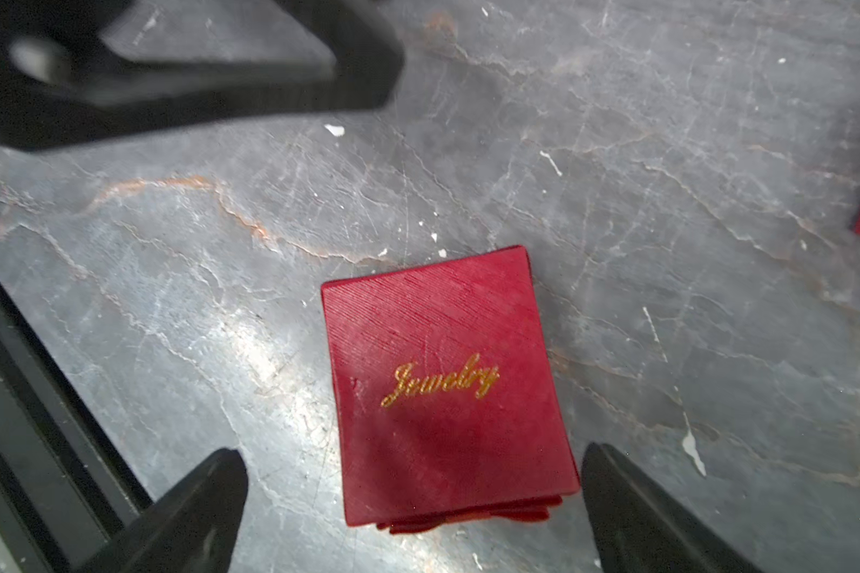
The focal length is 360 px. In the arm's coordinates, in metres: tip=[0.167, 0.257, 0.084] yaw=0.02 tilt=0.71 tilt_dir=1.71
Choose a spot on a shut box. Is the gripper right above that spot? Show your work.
Shut box: pixel (445, 383)
Going straight down, the gripper lands at: (426, 432)
Gap right in the picture ≈ 0.007 m
Gap up in the picture ≈ 0.017 m
Picture right, in the arm's axes = (cos(yaw), sin(yaw)) = (cos(0.02), sin(0.02)) = (1.000, 0.020)
Picture up, in the arm's axes = (-sin(yaw), cos(yaw)) = (-0.020, 1.000)
Move = gap right × picture right + gap up × picture up = 0.007 × (1.000, 0.020) + 0.017 × (-0.020, 1.000) = (0.007, 0.017) m
Target = tip + move = (0.167, 0.257) + (0.007, 0.017) = (0.174, 0.274) m
Length of the move = √(0.007² + 0.017²) = 0.018 m
Lined up (within 0.02 m)? 0.018 < 0.02, so yes
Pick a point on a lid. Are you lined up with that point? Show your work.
Lid: pixel (427, 316)
Going straight down, the gripper lands at: (426, 432)
Gap right in the picture ≈ 0.001 m
Gap up in the picture ≈ 0.040 m
Picture right, in the arm's axes = (cos(yaw), sin(yaw)) = (cos(0.02), sin(0.02)) = (1.000, 0.020)
Picture up, in the arm's axes = (-sin(yaw), cos(yaw)) = (-0.020, 1.000)
Move = gap right × picture right + gap up × picture up = 0.001 × (1.000, 0.020) + 0.040 × (-0.020, 1.000) = (0.000, 0.040) m
Target = tip + move = (0.167, 0.257) + (0.000, 0.040) = (0.167, 0.297) m
Length of the move = √(0.000² + 0.040²) = 0.040 m
Lined up (within 0.02 m)? 0.040 ≥ 0.02, so no
